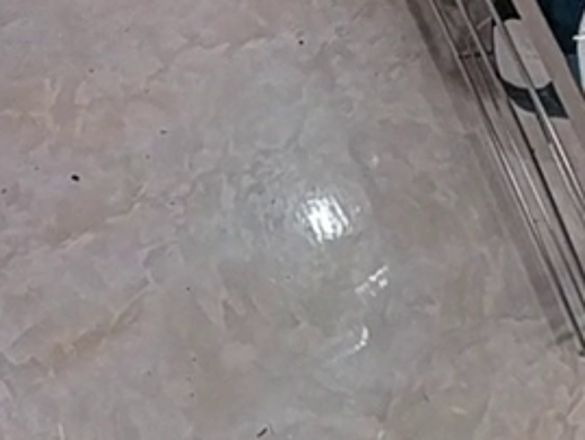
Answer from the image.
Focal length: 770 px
Along the optical axis, the spot at pixel (499,38) is offset behind the spot at pixel (144,347) by 57 mm.
Along the optical axis, the spot at pixel (392,203) is offset behind the spot at pixel (61,417) by 96 mm.
In this photo, of the spot at pixel (549,325) and the spot at pixel (338,414), the more distant one is the spot at pixel (549,325).
The distance from the spot at pixel (144,347) to the spot at pixel (61,417) is 50 mm.
The photo places the spot at pixel (427,144) at a depth of 444 mm.
The Euclidean distance from the spot at pixel (427,144) to the spot at pixel (392,203) measures 48 mm.
Going straight from the spot at pixel (549,325) to the spot at pixel (499,38) covers 171 mm.
